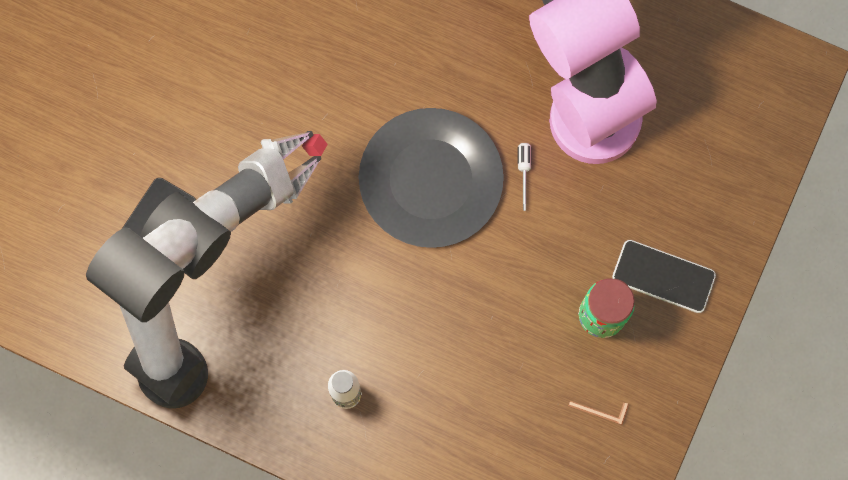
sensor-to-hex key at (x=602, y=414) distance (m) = 2.27
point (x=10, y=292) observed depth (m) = 2.32
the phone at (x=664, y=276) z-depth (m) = 2.32
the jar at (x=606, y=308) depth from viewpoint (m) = 2.20
